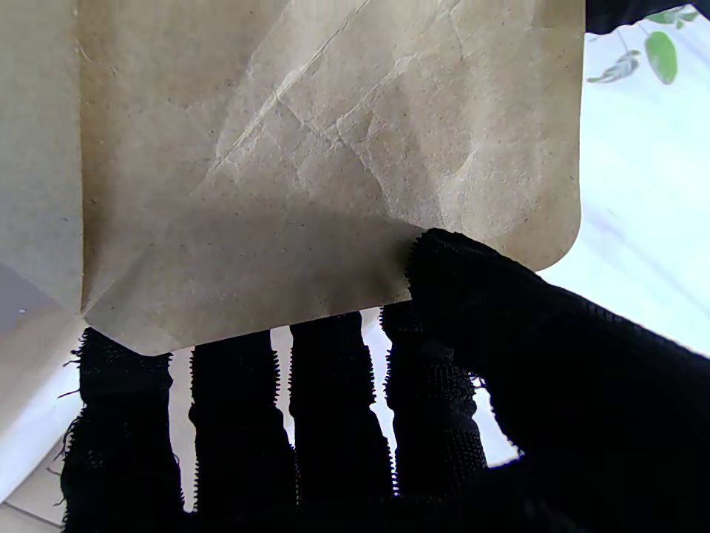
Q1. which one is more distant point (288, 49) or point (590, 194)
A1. Of point (288, 49) and point (590, 194), the one farther from the camera is point (590, 194).

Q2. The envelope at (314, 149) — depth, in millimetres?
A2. Seen from the camera, the envelope at (314, 149) lies at a depth of 89 millimeters.

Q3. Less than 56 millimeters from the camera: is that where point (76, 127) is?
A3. no

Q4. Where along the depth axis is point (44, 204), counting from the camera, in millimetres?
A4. In this image, the depth of point (44, 204) is roughly 75 millimeters.

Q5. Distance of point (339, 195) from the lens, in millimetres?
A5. The camera's distance to point (339, 195) comes out to 93 millimeters.

